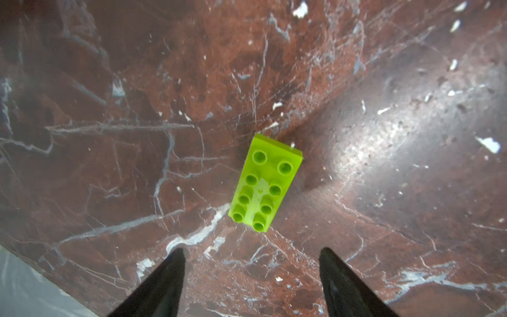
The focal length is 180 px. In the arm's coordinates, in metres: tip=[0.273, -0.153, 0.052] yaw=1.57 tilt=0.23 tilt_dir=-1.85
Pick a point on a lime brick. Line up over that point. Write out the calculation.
Lime brick: pixel (264, 182)
Where the gripper would land: (262, 217)
Gap right in the image ≈ 0.001 m
Gap up in the image ≈ 0.024 m
Image right, in the arm's axes = (cos(yaw), sin(yaw)) = (cos(1.57), sin(1.57)) = (0.001, 1.000)
Image up, in the arm's axes = (-sin(yaw), cos(yaw)) = (-1.000, 0.001)
Move = gap right × image right + gap up × image up = 0.001 × (0.001, 1.000) + 0.024 × (-1.000, 0.001) = (-0.024, 0.001) m
Target = tip + move = (0.273, -0.153) + (-0.024, 0.001) = (0.249, -0.152) m
Length of the move = √((-0.024)² + 0.001²) = 0.024 m
Lined up before the move (within 0.02 m)? 0.024 ≥ 0.02, so no
